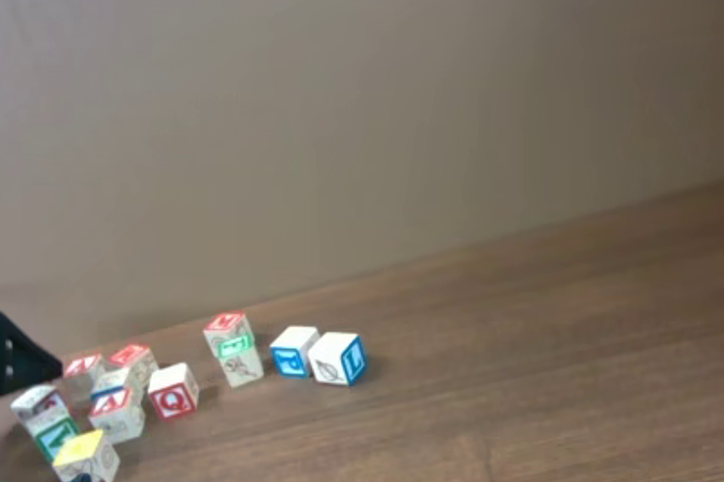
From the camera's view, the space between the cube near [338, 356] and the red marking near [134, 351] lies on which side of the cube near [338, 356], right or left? left
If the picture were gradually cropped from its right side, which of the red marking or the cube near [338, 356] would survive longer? the red marking
